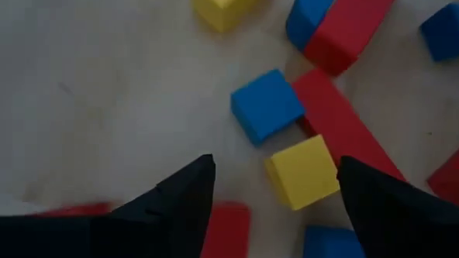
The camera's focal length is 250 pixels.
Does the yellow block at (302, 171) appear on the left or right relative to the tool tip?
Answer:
right
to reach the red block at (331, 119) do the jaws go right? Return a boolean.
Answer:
true
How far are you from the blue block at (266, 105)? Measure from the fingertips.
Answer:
roughly 37 mm
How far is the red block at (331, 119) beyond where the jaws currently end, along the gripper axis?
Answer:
roughly 46 mm
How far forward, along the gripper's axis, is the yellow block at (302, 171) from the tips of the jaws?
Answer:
roughly 16 mm
